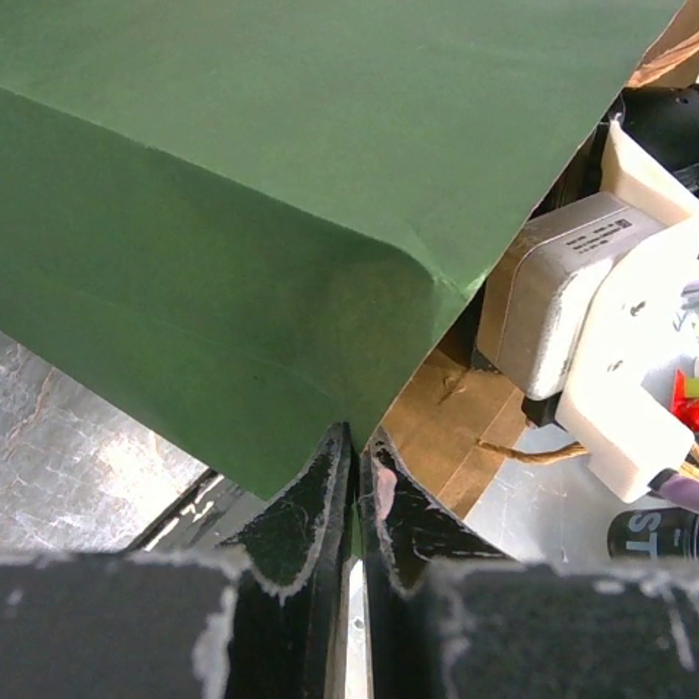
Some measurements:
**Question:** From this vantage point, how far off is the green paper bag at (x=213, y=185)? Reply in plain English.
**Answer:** Looks like 5.1 in.

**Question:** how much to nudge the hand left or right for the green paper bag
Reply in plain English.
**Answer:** Looks like 1.1 in to the left.

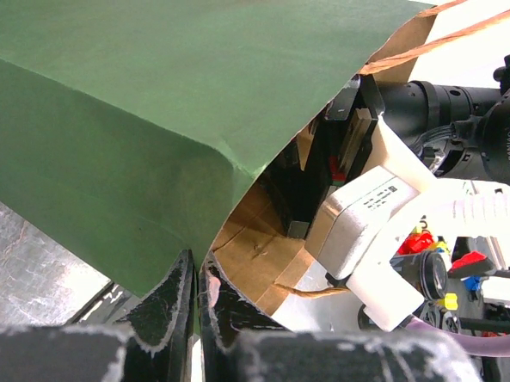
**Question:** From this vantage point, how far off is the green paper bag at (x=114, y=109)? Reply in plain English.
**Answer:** Looks like 5.0 in.

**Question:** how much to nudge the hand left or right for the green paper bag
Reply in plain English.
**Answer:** Looks like 1.1 in to the left.

